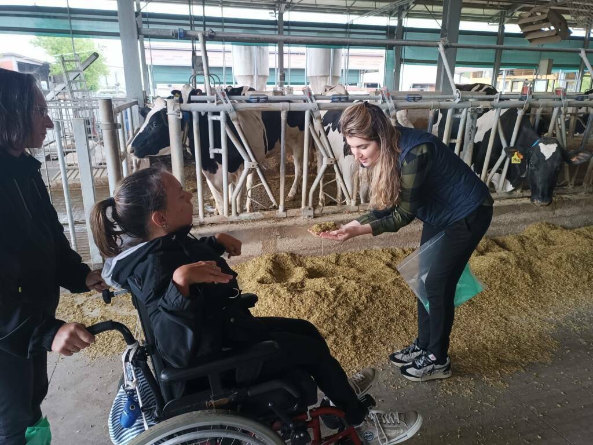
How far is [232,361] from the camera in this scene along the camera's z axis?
1169 mm

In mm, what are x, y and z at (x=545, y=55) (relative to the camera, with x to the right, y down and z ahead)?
(9749, -6526, 16203)

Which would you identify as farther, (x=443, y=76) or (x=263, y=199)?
(x=443, y=76)

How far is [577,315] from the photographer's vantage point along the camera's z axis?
290 cm

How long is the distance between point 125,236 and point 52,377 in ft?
4.76

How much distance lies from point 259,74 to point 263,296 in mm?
10258

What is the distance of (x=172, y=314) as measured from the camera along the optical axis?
1109 millimetres

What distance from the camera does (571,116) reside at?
249 inches

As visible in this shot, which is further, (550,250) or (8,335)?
(550,250)

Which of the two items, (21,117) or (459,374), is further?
(459,374)

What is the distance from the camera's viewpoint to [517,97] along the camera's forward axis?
4348 mm

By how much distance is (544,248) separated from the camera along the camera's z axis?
3.89 metres

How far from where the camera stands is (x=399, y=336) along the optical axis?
2.62 m

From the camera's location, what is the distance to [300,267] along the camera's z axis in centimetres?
344

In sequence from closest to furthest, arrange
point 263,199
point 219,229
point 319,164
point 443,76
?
1. point 219,229
2. point 319,164
3. point 263,199
4. point 443,76

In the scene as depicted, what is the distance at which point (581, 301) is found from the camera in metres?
3.08

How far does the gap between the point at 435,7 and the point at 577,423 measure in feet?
49.0

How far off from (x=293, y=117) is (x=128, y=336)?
4.10 m

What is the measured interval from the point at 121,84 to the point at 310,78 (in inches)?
571

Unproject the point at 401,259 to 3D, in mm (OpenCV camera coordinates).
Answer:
(950, 334, 3758)

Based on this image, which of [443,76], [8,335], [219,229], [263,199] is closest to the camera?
[8,335]

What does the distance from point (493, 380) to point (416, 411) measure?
1.91 feet

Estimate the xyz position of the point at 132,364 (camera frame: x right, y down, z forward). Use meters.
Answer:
(-0.48, 0.42, 1.21)
